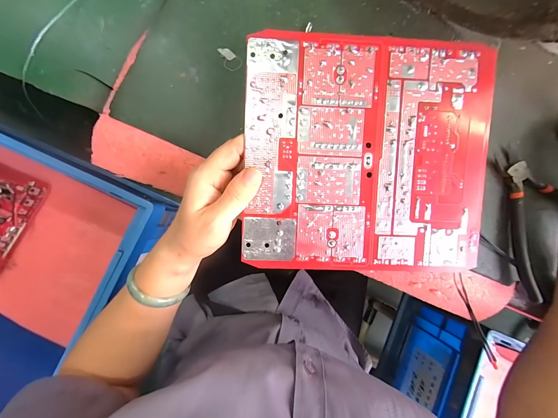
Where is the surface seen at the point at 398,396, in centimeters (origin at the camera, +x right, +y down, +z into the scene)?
(9.8, 15.5, 20.8)

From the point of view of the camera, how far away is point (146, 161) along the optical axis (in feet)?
0.802

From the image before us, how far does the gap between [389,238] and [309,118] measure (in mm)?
121

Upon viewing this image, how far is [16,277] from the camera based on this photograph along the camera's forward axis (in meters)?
0.481

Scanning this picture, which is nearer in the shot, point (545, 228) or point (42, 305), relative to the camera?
point (545, 228)

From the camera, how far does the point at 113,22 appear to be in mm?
245

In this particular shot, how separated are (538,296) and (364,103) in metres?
0.249

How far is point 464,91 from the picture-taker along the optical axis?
20.6 centimetres

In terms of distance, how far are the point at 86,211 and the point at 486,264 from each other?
636 mm

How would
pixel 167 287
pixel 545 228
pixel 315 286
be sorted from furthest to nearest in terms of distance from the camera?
pixel 315 286
pixel 545 228
pixel 167 287

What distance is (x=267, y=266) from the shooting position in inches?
8.30

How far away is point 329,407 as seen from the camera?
7.39 inches

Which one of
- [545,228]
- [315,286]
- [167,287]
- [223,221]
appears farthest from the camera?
[315,286]

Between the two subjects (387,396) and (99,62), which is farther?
(99,62)

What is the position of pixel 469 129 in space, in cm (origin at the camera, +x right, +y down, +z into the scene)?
(15.4, -6.5, 20.4)

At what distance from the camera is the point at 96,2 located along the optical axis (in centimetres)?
24.8

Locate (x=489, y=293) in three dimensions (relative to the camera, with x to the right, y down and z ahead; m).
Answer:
(0.220, 0.088, 0.263)

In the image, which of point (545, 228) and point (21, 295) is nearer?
point (545, 228)

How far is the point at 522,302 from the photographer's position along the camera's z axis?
0.272m

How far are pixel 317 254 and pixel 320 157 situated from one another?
0.080 m

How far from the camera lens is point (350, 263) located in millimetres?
213

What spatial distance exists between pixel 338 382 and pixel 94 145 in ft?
1.011

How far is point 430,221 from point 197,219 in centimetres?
19.2
